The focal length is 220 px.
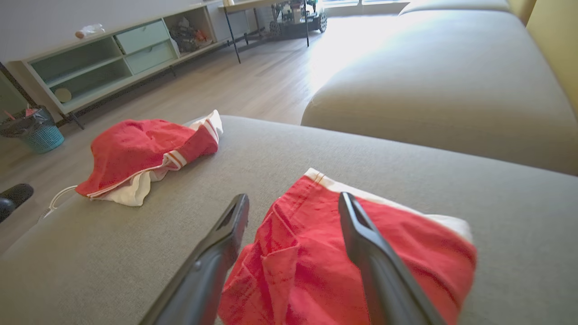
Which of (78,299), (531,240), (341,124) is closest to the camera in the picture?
(531,240)

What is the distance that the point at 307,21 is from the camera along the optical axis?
2.419 m

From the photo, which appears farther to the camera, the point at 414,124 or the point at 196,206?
the point at 414,124

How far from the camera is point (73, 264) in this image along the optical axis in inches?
10.19

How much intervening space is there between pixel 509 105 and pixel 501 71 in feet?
0.523

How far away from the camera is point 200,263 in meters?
0.069

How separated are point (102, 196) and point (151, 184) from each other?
78 millimetres

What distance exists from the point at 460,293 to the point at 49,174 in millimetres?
1816

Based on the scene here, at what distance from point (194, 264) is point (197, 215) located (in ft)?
0.726

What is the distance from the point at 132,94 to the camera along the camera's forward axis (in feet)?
6.648

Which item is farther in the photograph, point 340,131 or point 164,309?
point 340,131

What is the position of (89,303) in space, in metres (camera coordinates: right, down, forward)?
(-0.203, 0.144, 0.218)

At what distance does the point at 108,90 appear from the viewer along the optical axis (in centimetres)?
170.6

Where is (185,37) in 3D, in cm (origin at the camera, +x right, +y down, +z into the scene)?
(-101.6, -123.5, 218.6)

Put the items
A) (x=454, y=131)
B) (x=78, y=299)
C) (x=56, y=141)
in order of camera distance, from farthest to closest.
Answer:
(x=56, y=141) > (x=454, y=131) > (x=78, y=299)

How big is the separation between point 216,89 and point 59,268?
1.650m

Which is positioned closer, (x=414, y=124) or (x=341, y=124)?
(x=414, y=124)

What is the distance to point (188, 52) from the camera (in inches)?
85.26

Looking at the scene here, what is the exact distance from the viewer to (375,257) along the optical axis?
0.070 meters

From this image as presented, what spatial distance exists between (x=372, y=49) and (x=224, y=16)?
2073 mm

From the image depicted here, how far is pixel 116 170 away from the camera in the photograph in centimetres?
33.9

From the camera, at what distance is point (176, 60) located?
201.2 cm

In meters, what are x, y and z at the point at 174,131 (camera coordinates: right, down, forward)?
(-0.193, -0.052, 0.378)
